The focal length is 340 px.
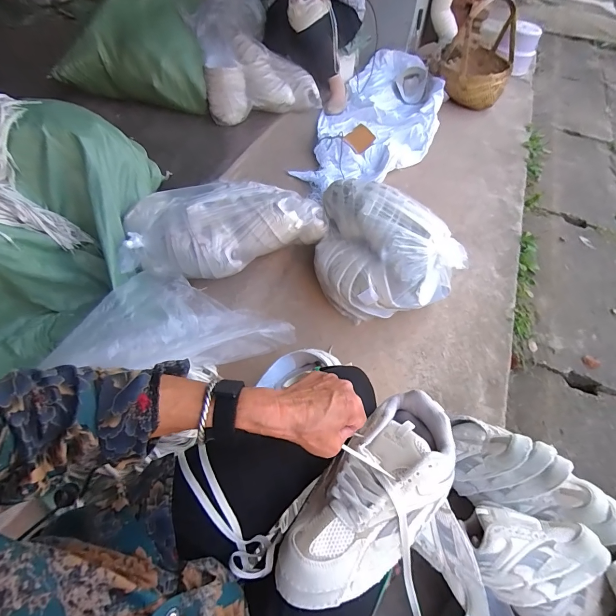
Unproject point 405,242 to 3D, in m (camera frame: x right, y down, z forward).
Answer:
(0.231, -0.155, 0.816)

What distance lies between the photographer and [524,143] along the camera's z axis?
62.06 inches

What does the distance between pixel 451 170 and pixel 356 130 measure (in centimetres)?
45.6

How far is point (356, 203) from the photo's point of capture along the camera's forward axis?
2.936 feet

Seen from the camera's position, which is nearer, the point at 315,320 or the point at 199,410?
the point at 199,410

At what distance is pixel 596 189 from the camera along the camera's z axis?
1.439 meters

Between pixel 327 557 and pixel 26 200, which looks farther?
pixel 26 200

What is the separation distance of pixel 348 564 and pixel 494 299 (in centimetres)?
92.1

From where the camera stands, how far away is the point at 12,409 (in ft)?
0.795

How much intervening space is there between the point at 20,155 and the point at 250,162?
78.1cm

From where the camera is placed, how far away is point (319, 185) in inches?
49.42

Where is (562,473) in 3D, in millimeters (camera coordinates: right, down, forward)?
(458, 298, 620)

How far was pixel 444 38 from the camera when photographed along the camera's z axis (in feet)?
7.054

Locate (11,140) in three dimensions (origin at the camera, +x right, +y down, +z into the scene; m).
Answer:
(-0.727, -0.412, 0.844)

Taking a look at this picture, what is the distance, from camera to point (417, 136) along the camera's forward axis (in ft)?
4.798

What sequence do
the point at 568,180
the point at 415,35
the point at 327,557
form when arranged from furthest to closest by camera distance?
the point at 415,35
the point at 568,180
the point at 327,557

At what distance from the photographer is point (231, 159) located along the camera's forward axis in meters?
1.524

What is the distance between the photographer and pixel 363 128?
1.526m

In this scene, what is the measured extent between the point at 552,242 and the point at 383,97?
3.526 ft

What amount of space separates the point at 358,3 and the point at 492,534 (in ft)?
6.504

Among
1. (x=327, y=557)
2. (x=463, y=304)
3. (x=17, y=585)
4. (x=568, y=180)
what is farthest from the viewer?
(x=568, y=180)

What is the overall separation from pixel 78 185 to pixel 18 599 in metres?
0.948

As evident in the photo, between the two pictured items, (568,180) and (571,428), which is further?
(568,180)
